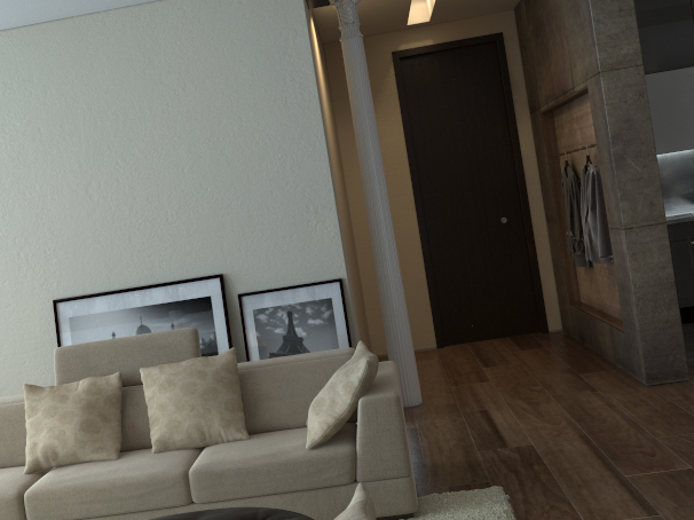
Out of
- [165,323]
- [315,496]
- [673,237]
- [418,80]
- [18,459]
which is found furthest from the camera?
[418,80]

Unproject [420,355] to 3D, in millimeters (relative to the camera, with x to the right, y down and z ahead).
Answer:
(671, 877, 9404)

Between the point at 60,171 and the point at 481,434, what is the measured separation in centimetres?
324

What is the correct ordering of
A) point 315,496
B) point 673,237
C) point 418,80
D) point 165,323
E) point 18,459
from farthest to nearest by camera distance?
point 418,80 > point 673,237 > point 165,323 > point 18,459 > point 315,496

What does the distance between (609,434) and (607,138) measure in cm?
203

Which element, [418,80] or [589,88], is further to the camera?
[418,80]

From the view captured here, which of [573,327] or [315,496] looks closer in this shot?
[315,496]

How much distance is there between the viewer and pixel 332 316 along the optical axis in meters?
6.68

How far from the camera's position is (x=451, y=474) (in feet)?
17.3

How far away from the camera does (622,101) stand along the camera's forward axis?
660 centimetres

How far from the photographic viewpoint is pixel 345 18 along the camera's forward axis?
706 cm

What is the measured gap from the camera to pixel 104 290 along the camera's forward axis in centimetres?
677

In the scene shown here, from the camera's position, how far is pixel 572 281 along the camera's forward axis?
906 centimetres

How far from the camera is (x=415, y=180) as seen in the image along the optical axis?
9.58m

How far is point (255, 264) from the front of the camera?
6.73 metres

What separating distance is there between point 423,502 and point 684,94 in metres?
5.77

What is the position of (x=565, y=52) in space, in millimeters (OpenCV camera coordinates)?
(1578, -1512, 7545)

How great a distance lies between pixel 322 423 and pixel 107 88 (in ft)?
10.4

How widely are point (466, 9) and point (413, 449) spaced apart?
461cm

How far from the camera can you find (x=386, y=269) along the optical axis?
712 centimetres

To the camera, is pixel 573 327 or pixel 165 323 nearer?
pixel 165 323

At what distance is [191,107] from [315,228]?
115 centimetres

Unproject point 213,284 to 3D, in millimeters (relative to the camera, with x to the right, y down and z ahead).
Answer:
(-889, 165, 6716)
